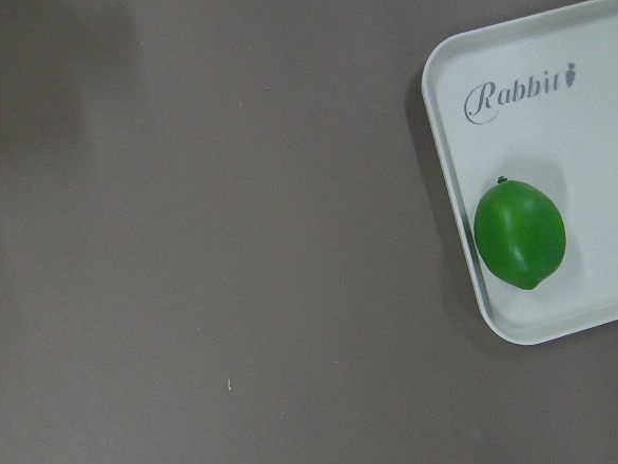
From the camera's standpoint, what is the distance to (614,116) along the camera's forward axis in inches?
13.98

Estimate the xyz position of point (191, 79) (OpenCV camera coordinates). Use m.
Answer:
(-0.081, -0.105, 0.337)

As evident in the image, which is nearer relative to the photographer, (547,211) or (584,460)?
(547,211)

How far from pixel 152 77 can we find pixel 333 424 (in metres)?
0.27

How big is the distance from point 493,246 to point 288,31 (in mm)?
201

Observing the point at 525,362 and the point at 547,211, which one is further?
the point at 525,362

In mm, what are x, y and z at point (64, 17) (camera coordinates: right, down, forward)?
(-167, -146, 332)

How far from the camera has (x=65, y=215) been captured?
333mm

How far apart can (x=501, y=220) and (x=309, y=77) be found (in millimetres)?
161

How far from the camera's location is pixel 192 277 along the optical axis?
0.34m

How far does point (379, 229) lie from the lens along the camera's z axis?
346 mm

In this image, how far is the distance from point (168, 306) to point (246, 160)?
114 mm

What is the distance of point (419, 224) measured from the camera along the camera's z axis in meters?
0.35

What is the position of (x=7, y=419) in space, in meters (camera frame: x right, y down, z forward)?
(-0.205, 0.127, 0.331)

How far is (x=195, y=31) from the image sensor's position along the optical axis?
1.106ft

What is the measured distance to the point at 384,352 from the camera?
1.138ft

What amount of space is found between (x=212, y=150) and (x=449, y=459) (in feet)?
0.90

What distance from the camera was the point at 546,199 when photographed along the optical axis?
31.3cm

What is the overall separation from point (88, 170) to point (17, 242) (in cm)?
6.8

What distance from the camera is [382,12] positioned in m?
0.34
